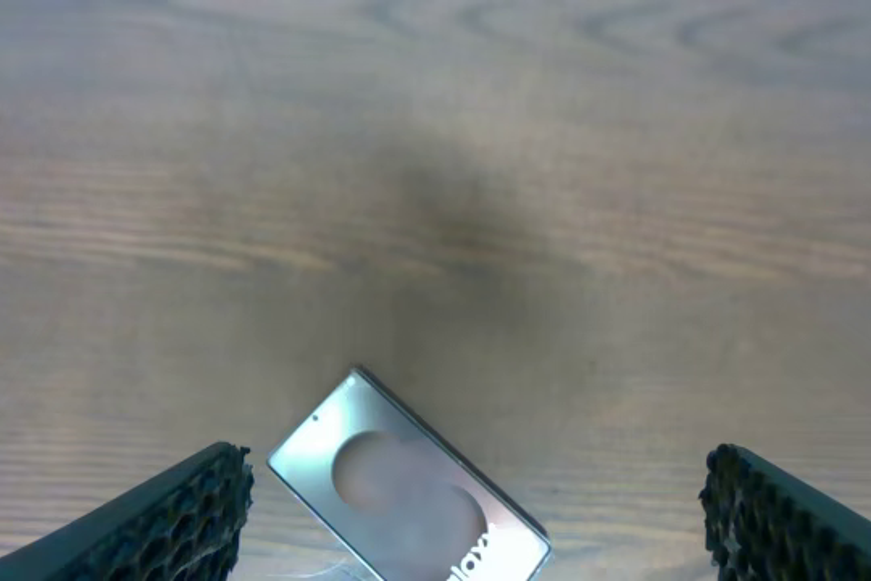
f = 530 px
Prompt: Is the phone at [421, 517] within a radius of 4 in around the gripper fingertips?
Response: No

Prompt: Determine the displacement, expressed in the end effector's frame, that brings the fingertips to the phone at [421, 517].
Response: Left by 1.4 in, down by 7.1 in, forward by 5.7 in

